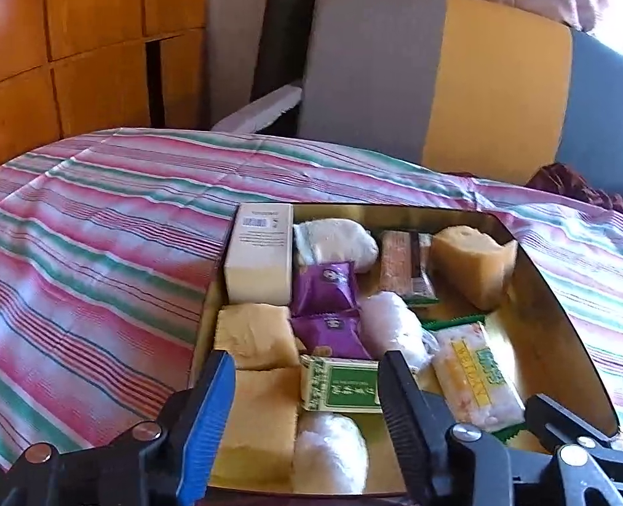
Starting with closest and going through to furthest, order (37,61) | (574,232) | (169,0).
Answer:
(574,232) < (37,61) < (169,0)

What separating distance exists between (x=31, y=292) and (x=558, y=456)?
0.430m

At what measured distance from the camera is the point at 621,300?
362 mm

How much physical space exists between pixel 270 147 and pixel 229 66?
0.976 meters

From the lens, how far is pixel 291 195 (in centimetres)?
48.7

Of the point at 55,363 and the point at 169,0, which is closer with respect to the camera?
the point at 55,363

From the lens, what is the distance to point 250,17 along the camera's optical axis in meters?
1.218

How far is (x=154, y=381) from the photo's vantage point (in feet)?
0.838

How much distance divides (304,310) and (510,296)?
209 millimetres

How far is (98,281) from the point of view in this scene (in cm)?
33.9

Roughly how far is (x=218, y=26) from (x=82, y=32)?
66.0cm

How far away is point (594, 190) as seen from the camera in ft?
2.170

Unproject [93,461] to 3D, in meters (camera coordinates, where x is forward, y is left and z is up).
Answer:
(0.061, 0.046, -0.044)

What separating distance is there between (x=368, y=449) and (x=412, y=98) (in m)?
0.951

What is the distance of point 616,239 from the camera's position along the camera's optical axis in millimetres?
464

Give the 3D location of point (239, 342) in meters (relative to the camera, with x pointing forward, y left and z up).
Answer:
(0.252, 0.049, -0.061)

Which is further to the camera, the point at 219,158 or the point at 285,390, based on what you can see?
the point at 219,158

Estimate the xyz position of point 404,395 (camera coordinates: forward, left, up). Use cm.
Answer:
(9.5, -2.5, -3.8)

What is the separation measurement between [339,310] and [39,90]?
0.885 m

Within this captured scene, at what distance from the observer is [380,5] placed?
89.7 centimetres

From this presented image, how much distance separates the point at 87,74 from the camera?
808 mm

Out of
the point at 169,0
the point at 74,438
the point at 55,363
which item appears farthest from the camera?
the point at 169,0

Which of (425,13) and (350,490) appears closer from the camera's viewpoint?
(350,490)
